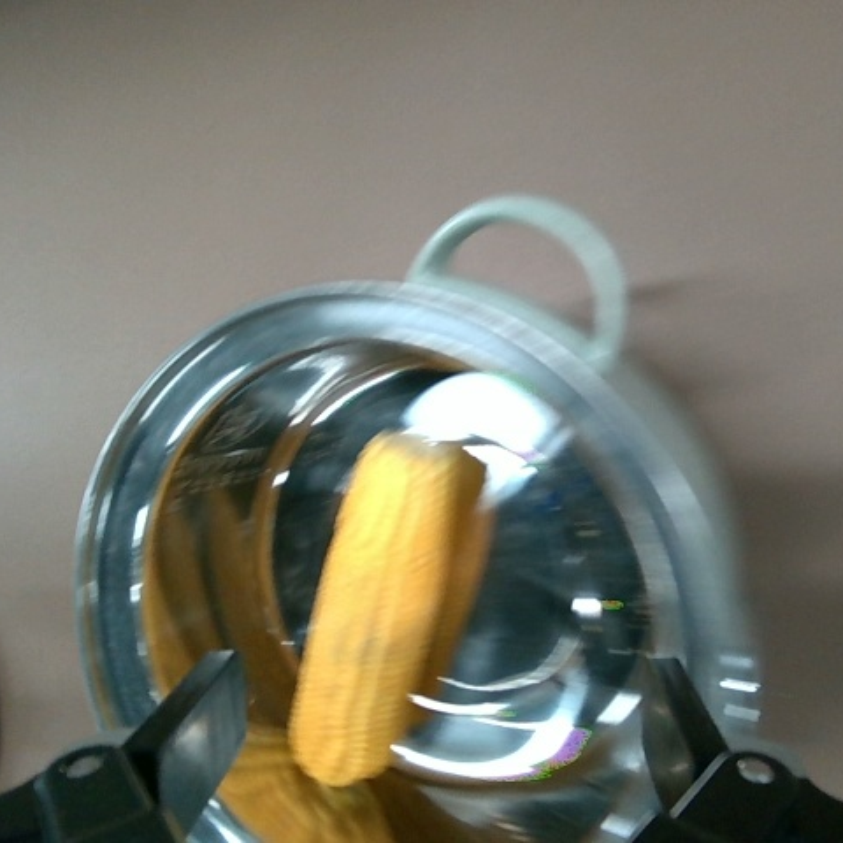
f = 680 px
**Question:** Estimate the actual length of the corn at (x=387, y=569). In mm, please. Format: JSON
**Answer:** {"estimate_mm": 123}

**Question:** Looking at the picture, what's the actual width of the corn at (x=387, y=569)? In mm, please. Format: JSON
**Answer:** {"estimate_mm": 42}

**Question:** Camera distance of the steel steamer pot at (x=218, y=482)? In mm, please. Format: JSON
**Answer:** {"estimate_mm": 272}

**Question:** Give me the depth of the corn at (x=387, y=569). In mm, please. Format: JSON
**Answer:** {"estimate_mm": 224}

